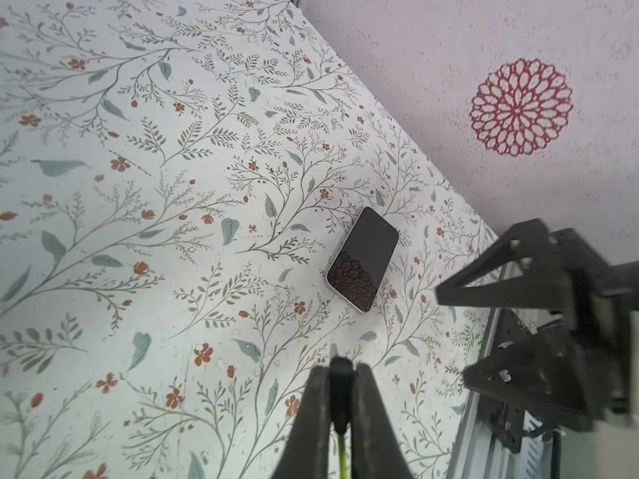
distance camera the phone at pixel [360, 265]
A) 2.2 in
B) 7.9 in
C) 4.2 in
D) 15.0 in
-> D
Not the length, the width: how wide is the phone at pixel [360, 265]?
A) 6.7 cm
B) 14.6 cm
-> A
